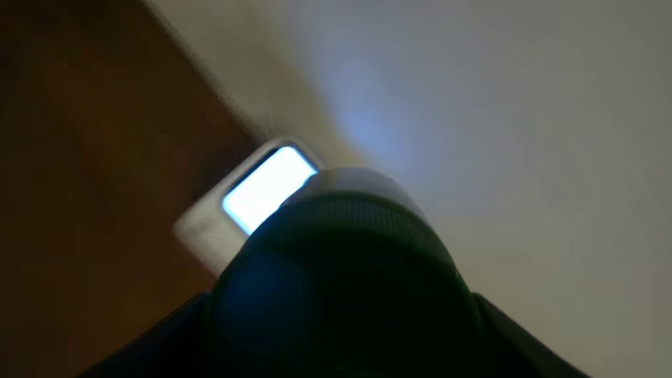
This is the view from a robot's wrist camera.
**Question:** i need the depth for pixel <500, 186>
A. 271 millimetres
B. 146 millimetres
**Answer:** A

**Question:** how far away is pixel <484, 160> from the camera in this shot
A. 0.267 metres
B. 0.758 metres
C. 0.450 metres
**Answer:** A

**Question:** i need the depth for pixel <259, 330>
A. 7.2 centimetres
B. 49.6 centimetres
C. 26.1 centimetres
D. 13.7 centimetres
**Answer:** A

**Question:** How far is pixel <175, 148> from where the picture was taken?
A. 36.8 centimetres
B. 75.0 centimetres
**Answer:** A

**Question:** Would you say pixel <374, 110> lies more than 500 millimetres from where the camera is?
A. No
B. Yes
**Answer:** A

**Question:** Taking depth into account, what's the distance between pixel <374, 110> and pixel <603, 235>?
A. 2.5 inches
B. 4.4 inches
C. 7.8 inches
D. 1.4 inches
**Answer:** C

